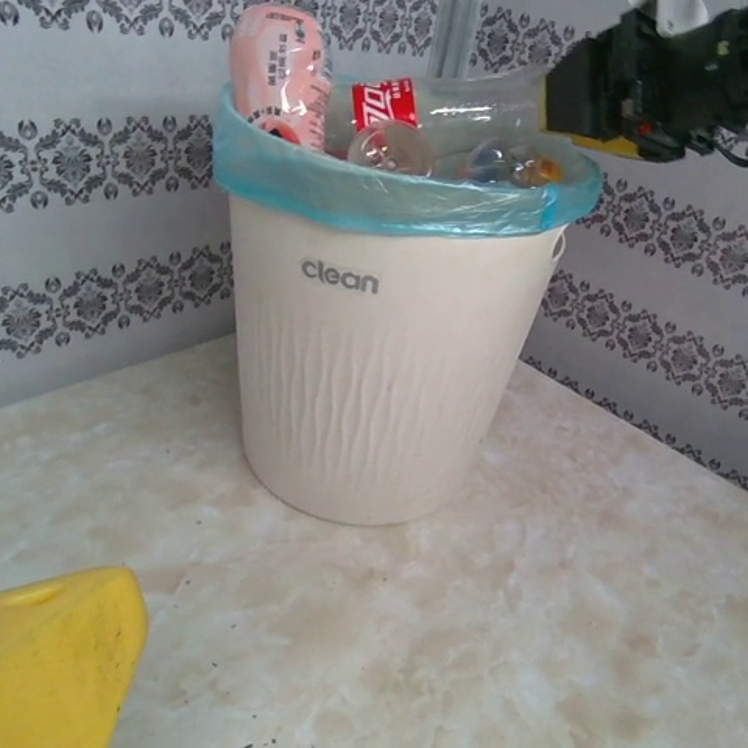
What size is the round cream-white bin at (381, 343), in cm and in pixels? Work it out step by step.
Real size ≈ 20.3 cm
Edges: (239, 355), (506, 380)
Apparent size = √((506 - 239)² + (380 - 355)²) = 268 px
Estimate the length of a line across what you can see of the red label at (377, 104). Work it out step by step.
Real size ≈ 4.5 cm
Edges: (355, 107), (415, 101)
Apparent size = √((415 - 355)² + (107 - 101)²) = 60 px
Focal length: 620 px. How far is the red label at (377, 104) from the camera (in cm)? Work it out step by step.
Depth = focal length · real size / apparent size = 620 · 4.5 / 60 = 46.5 cm
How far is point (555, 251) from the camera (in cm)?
40.2
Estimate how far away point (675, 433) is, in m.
0.772
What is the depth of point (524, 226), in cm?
35.8
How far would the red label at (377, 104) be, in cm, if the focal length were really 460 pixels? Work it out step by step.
Depth = focal length · real size / apparent size = 460 · 4.5 / 60 = 34.5 cm
